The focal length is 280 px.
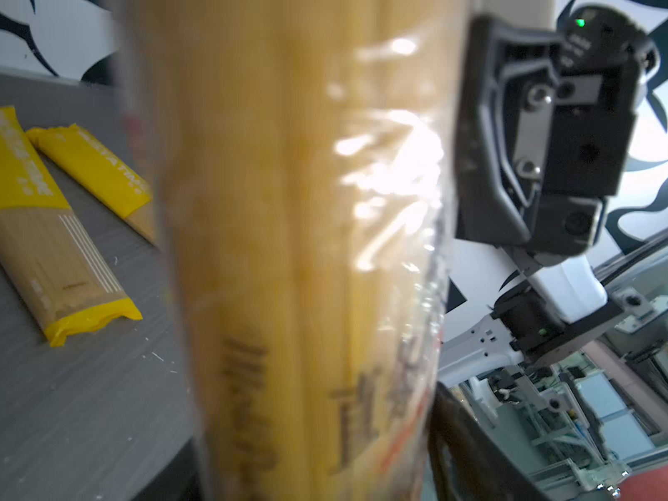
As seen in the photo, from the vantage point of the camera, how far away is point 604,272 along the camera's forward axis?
0.652 m

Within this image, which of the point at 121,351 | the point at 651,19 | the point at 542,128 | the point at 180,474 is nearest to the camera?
the point at 180,474

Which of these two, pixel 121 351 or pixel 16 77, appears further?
pixel 16 77

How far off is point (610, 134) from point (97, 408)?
43.2 cm

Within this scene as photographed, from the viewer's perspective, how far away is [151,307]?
15.40 inches

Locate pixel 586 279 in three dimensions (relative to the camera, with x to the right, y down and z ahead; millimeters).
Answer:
(280, 30, 310)

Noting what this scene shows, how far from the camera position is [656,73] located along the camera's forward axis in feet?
1.713

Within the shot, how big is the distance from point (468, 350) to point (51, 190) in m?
0.597

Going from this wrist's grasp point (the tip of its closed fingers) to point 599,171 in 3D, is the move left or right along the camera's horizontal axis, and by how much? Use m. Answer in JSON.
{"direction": "right", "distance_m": 0.095}

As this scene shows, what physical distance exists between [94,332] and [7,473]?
0.122m

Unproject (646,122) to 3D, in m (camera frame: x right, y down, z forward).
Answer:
(0.635, -0.244, 0.551)

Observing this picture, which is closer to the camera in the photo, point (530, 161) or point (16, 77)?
point (530, 161)

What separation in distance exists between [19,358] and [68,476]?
0.110m

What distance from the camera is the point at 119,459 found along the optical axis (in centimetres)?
28.4

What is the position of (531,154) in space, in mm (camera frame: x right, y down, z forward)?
(65, -29, 90)

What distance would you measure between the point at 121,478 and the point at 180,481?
32.2 centimetres

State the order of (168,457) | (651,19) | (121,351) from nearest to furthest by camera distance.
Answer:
1. (168,457)
2. (121,351)
3. (651,19)

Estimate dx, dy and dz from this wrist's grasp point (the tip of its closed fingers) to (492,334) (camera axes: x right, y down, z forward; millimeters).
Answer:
(233, 68, 318)

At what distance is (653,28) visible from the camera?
50.1cm

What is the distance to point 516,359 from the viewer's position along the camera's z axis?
39.6 centimetres

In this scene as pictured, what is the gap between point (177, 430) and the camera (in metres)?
0.335

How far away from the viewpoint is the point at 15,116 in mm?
367

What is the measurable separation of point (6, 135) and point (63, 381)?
0.288m

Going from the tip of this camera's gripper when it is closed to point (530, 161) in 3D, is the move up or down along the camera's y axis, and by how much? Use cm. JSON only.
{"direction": "up", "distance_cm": 7.5}

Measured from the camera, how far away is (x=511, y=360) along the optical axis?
0.400m

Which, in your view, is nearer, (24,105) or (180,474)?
(180,474)

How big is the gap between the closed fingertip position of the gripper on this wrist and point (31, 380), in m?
0.335
